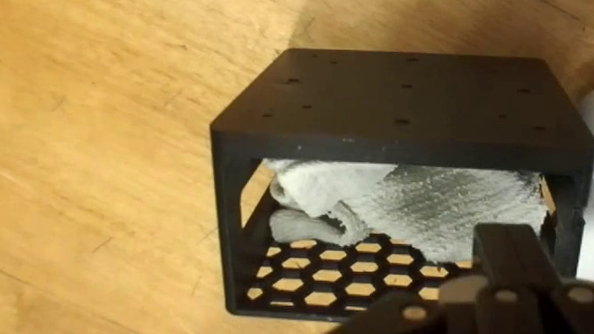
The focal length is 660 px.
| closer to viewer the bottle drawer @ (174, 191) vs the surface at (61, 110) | not in view |
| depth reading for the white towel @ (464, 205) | 10.5 inches |
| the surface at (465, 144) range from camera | 8.5 inches |
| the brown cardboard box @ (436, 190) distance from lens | no brown cardboard box in view |
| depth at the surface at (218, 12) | 14.1 inches |
